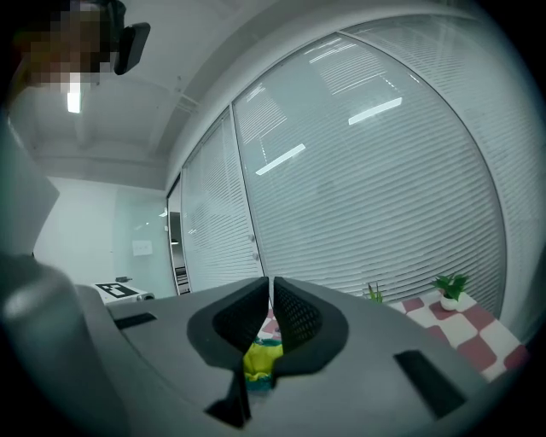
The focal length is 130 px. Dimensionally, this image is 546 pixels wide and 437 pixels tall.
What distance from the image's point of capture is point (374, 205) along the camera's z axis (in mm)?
366

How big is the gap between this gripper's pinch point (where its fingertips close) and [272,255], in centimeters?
51.1

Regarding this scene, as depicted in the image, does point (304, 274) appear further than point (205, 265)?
No

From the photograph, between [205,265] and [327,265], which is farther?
[205,265]

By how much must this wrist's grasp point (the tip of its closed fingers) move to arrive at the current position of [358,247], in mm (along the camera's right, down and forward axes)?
(301, 57, 288)

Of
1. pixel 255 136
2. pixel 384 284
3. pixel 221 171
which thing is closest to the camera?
pixel 384 284

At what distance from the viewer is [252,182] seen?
2.255ft

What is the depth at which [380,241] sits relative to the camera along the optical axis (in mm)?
353

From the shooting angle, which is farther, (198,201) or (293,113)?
(198,201)

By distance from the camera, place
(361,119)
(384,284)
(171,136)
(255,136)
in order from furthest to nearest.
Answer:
(171,136), (255,136), (361,119), (384,284)

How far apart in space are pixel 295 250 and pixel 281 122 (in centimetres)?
64.9

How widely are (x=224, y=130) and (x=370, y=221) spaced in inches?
46.41

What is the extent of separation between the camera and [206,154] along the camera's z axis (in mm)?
1058

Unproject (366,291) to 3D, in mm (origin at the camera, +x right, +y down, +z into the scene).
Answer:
(330, 269, 365)

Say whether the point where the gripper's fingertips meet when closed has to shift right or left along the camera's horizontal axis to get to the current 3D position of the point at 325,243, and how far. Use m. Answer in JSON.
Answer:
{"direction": "right", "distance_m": 0.202}

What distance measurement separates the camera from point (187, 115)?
1564mm

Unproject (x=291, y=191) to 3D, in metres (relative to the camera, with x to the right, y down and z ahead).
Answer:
(0.075, -0.108, 0.554)

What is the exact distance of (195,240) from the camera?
3.526 ft

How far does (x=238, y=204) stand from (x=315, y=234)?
0.474 m

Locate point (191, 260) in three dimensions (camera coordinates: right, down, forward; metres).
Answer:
(-0.830, 0.446, 1.128)

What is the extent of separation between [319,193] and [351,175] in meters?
0.137

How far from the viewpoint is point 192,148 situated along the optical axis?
1240mm

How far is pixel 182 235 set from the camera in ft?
4.198

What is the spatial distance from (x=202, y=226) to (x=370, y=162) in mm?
1166

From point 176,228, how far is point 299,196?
2310mm

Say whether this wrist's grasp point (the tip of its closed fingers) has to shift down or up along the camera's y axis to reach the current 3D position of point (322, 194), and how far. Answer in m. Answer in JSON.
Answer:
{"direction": "up", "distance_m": 0.139}

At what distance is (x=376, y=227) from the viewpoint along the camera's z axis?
1.186 ft
